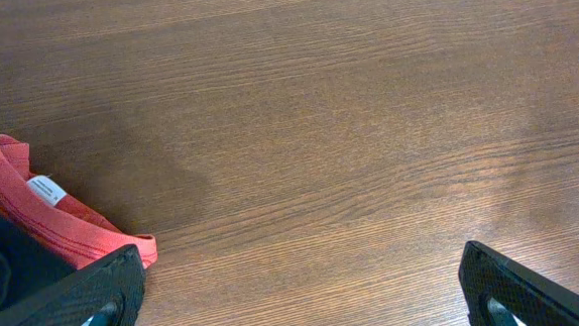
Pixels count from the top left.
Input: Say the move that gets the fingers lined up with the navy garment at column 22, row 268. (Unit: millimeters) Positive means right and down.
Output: (-182, +92)
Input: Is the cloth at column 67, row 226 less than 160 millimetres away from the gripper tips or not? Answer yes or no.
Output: no
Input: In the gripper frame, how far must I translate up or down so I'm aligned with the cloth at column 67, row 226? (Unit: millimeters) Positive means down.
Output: +88
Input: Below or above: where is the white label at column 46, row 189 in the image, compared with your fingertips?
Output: above
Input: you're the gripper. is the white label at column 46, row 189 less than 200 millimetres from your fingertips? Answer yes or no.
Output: no
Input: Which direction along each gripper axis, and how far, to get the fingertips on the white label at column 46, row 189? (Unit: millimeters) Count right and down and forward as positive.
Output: (-202, +71, +142)
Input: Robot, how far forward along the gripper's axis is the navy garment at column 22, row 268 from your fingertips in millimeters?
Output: 82
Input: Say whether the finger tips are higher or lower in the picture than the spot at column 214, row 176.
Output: lower
